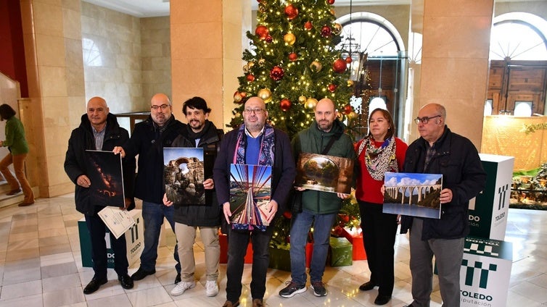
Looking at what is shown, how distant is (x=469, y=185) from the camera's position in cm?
268

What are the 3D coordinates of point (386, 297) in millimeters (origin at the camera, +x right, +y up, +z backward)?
(987, -1266, -3453)

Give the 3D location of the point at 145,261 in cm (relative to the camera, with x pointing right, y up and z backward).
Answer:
(-129, -109, -396)

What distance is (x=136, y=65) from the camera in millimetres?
12469

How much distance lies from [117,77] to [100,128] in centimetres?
903

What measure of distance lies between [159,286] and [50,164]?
197 inches

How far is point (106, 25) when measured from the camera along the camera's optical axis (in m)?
11.0

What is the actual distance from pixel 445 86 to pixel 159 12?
947cm

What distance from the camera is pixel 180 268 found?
3.86 meters

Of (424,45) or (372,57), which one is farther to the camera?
(372,57)

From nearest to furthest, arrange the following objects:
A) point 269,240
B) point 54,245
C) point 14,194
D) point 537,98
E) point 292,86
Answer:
1. point 269,240
2. point 292,86
3. point 54,245
4. point 14,194
5. point 537,98

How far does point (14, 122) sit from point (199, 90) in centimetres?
338

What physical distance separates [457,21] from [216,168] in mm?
3822

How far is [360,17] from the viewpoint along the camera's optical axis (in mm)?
11602

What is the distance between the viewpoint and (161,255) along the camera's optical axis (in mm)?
4559

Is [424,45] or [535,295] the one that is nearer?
[535,295]

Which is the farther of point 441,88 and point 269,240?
point 441,88

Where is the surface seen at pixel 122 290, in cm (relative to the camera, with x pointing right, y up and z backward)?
(-142, -129, -371)

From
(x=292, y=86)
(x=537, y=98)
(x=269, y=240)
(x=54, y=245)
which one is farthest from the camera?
(x=537, y=98)

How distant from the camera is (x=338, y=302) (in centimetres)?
350

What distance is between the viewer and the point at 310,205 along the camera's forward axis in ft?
11.1

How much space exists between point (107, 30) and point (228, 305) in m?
10.0

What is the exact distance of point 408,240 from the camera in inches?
199
